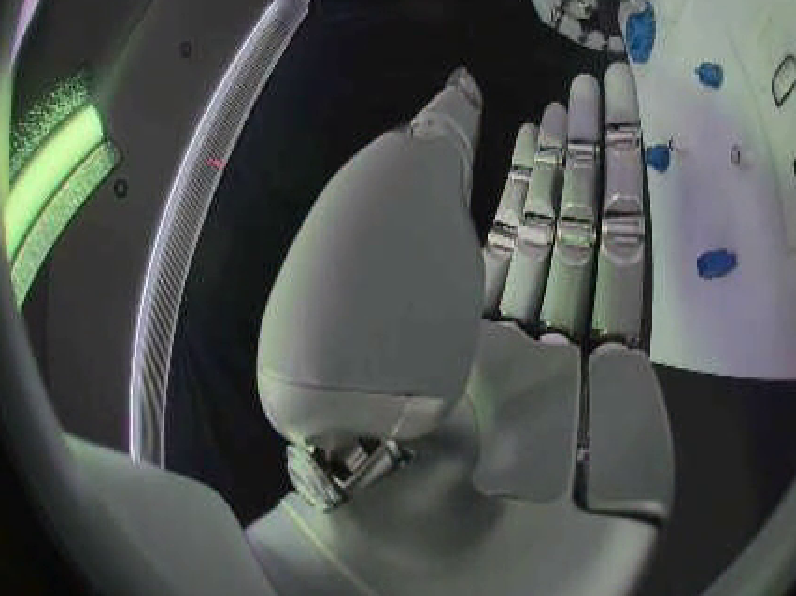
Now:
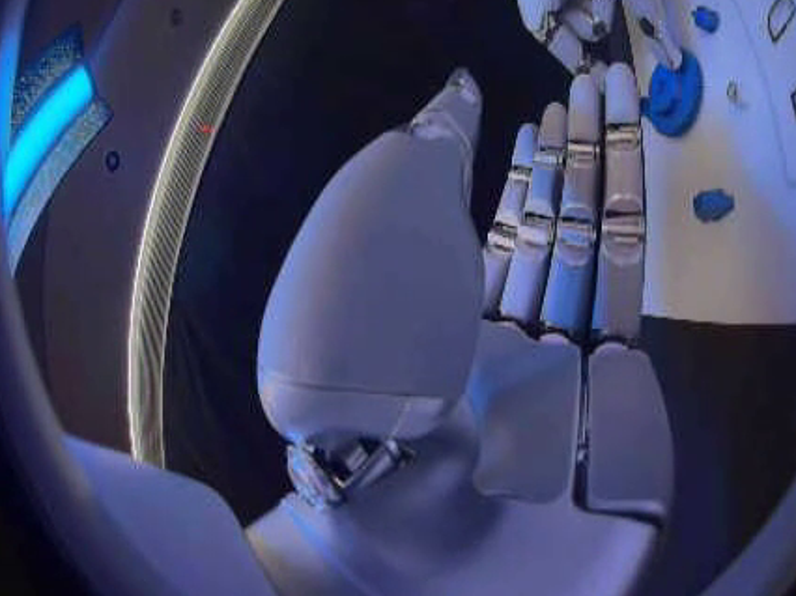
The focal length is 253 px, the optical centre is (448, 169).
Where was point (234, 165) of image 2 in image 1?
[242, 199]
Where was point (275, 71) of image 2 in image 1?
[283, 108]
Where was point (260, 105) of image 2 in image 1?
[268, 141]
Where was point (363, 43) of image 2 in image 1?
[370, 84]
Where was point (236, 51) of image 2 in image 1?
[245, 85]
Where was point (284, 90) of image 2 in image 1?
[292, 127]
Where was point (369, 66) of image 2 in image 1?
[376, 107]
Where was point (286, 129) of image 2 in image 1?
[294, 167]
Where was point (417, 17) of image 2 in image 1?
[423, 58]
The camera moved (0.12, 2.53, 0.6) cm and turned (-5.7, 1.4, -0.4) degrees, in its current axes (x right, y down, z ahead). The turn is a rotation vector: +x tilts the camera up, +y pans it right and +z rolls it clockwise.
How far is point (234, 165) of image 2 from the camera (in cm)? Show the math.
In image 1: (242, 199)
Lens distortion: too large to triangulate
Depth by eye ≈ 89.4 cm
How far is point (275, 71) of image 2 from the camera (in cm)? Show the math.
In image 1: (283, 108)
Lens distortion: too large to triangulate
Depth by eye ≈ 97.3 cm
